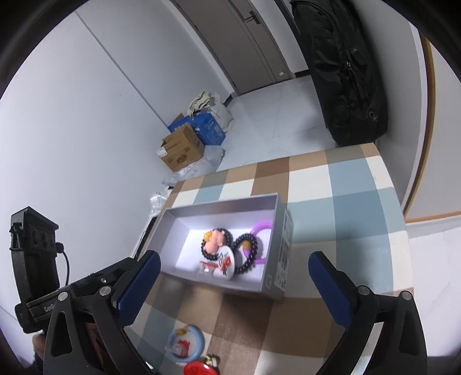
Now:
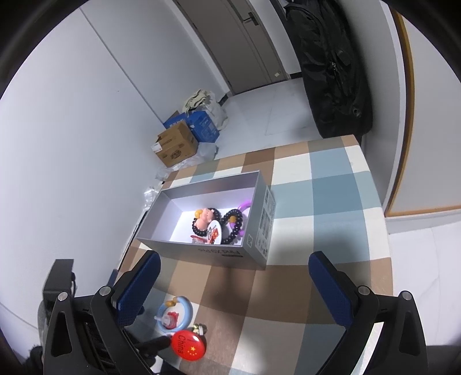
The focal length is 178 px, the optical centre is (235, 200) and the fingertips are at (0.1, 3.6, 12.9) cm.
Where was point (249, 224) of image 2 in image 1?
[268, 261]
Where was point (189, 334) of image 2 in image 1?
[202, 365]
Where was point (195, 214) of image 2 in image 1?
[204, 236]
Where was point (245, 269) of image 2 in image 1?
[260, 300]
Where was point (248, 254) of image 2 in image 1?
[267, 295]
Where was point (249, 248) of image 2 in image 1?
[268, 289]
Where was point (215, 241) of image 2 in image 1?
[227, 269]
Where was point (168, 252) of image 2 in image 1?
[176, 278]
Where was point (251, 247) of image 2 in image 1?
[271, 287]
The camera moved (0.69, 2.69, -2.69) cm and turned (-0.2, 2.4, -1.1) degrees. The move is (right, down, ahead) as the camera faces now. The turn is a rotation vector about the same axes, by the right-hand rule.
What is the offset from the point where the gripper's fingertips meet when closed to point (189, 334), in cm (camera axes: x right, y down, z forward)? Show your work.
Match in image 1: (202, 365)
Lens distortion: too large to triangulate
Estimated depth ≈ 15.0 cm
Right of the camera ≈ -5.1 cm
Down from the camera ≈ 14.7 cm
Offset = (right, down, depth) - fingertips = (-5.1, 14.7, 15.0) - (0.1, 3.6, 12.9) = (-5.2, 11.1, 2.1) cm
Would the fingertips close on that exact spot? no
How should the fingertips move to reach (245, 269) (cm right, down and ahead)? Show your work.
Match in image 1: (260, 300)
Lens distortion: too large to triangulate
Estimated depth ≈ 19.4 cm
Right of the camera ≈ 1.1 cm
Down from the camera ≈ 7.9 cm
Offset = (right, down, depth) - fingertips = (1.1, 7.9, 19.4) - (0.1, 3.6, 12.9) = (1.0, 4.3, 6.5) cm
Would the fingertips close on that exact spot? no
